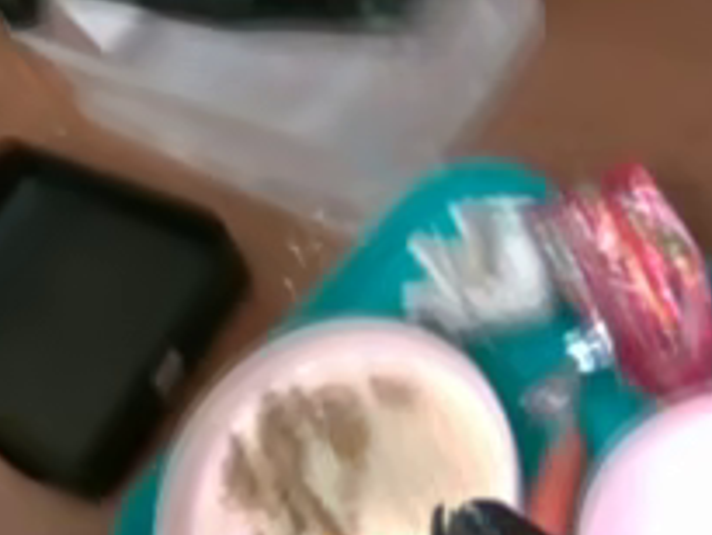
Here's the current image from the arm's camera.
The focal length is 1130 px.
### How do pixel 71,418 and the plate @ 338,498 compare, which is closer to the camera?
The plate @ 338,498.

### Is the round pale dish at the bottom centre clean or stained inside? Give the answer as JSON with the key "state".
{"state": "stained"}

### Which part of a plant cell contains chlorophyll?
The chloroplast

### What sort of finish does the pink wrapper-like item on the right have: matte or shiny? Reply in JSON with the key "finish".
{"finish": "shiny"}

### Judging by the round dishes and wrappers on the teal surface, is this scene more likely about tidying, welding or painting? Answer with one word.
Tidying

